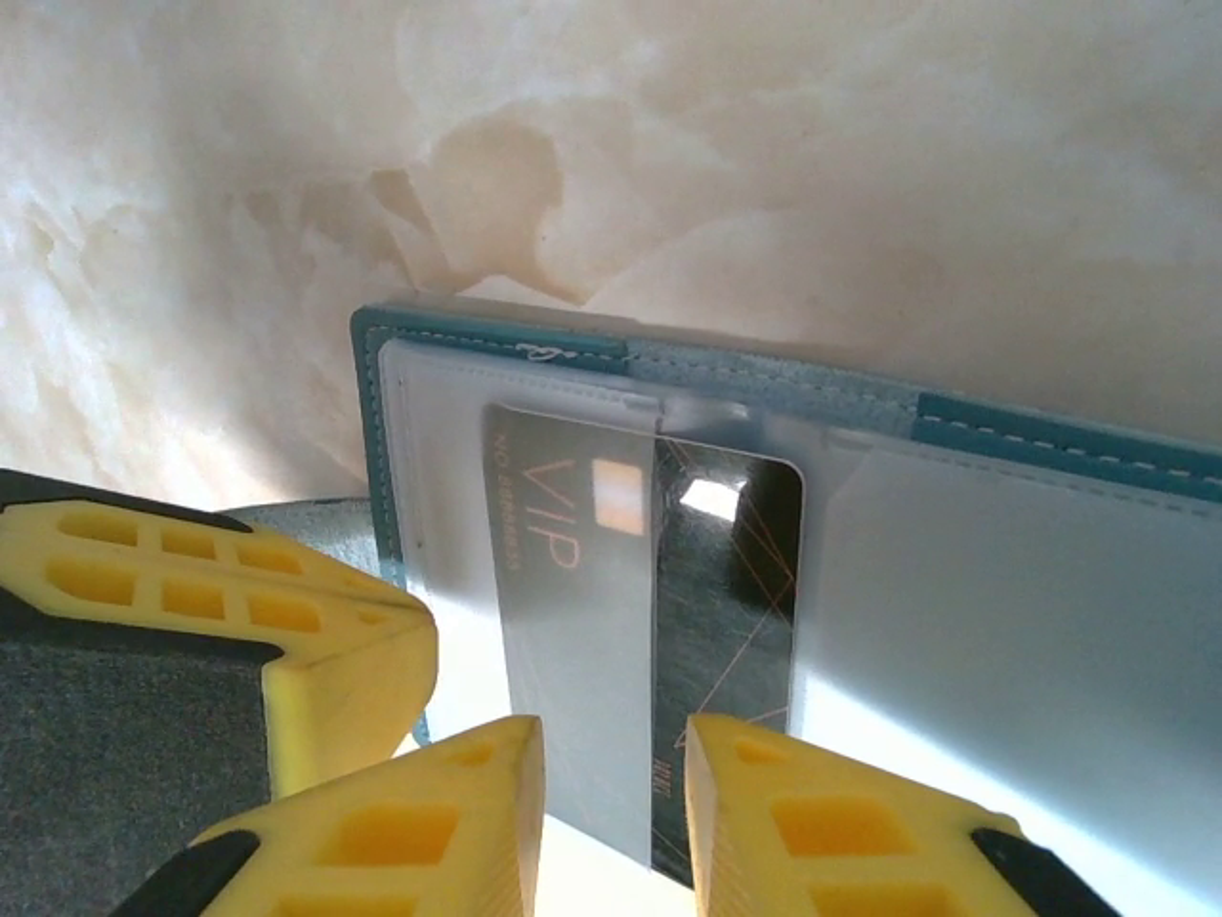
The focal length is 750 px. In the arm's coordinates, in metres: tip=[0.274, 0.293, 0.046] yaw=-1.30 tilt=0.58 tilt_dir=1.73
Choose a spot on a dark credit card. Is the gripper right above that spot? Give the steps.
Dark credit card: pixel (676, 526)
Where the gripper would land: (707, 646)
Offset right in the picture ≈ -0.006 m
Offset up in the picture ≈ 0.018 m
Picture right, in the arm's axes = (cos(yaw), sin(yaw)) = (cos(-1.30), sin(-1.30)) = (0.267, -0.964)
Picture up, in the arm's axes = (-sin(yaw), cos(yaw)) = (0.964, 0.267)
Move = offset right × picture right + offset up × picture up = -0.006 × (0.267, -0.964) + 0.018 × (0.964, 0.267) = (0.016, 0.011) m
Goal = tip + move = (0.274, 0.293) + (0.016, 0.011) = (0.290, 0.304) m
Length of the move = √(0.016² + 0.011²) = 0.019 m
Lined up (within 0.02 m)? 0.019 < 0.02, so yes
